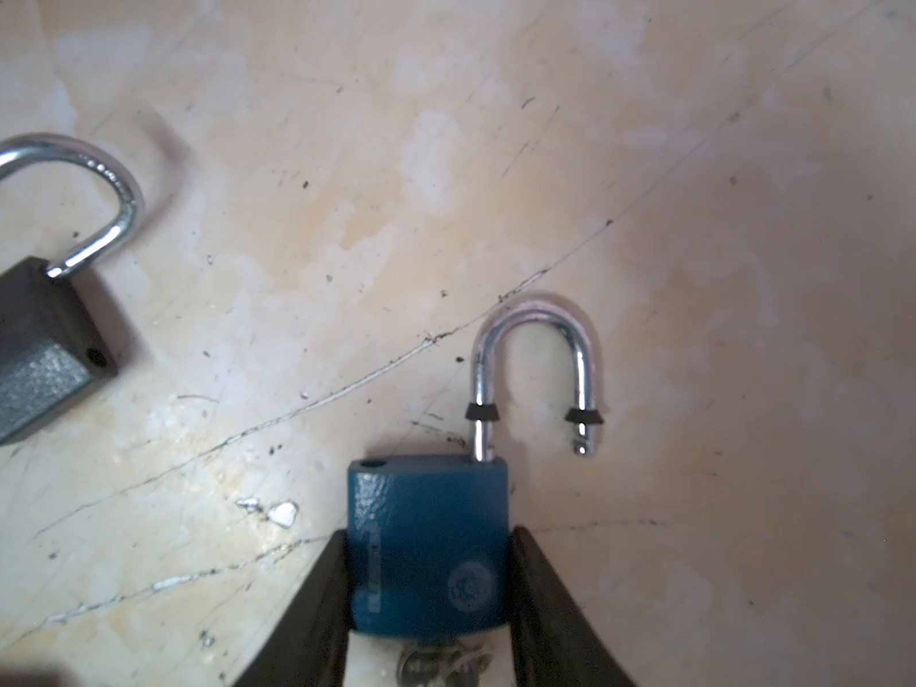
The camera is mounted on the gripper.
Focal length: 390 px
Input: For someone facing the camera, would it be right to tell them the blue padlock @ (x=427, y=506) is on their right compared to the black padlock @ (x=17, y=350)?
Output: no
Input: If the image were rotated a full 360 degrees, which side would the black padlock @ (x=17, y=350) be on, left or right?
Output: left
